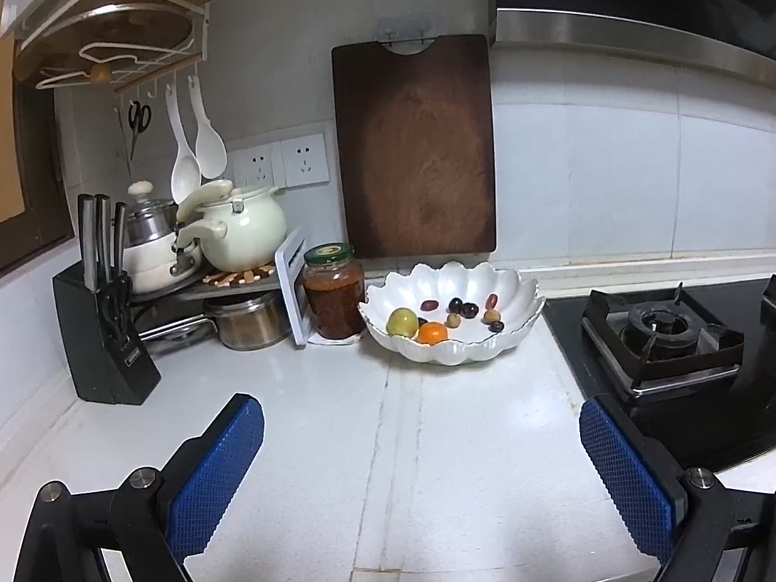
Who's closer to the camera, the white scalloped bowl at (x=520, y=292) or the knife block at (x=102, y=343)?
knife block

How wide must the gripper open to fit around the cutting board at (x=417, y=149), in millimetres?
269

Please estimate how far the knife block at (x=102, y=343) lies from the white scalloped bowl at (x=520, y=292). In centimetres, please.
67

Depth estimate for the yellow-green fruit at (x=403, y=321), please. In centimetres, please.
59

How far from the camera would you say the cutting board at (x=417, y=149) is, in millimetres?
629

